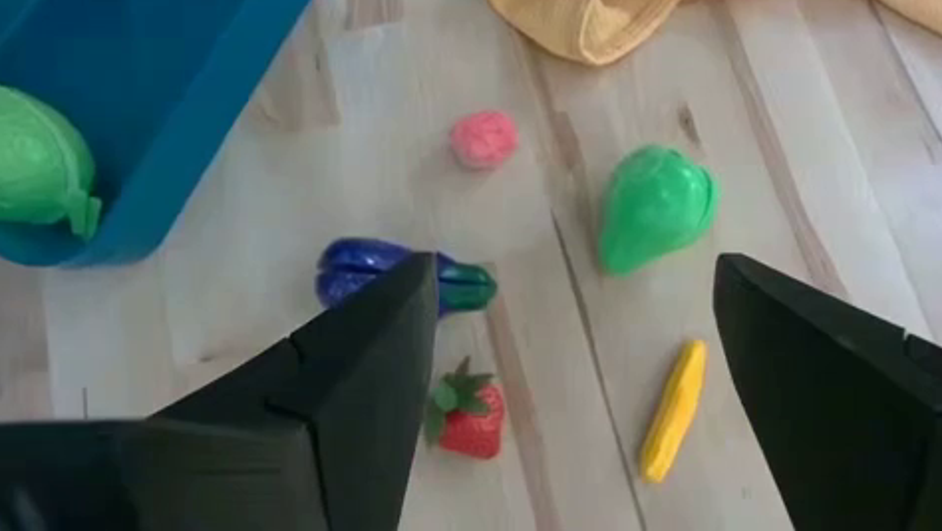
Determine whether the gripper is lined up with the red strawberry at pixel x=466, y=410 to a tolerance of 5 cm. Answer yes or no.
No.
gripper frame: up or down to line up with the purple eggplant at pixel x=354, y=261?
Down.
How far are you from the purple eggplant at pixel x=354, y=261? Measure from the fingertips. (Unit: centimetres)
Roughly 17.4 cm.
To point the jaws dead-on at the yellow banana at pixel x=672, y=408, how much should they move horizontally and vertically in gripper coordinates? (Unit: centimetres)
Right: 5.2 cm, down: 14.5 cm.
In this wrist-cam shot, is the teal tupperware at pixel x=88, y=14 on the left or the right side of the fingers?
Left.
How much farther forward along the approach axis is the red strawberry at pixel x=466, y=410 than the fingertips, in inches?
Roughly 4.4 in.
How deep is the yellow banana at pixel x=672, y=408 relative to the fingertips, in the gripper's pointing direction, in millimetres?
Roughly 137 mm.
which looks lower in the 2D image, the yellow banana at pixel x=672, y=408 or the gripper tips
The yellow banana at pixel x=672, y=408.
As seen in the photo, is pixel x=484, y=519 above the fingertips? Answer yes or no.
No.
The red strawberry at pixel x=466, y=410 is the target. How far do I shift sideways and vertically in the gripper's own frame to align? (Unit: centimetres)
Left: 3.7 cm, down: 12.4 cm.
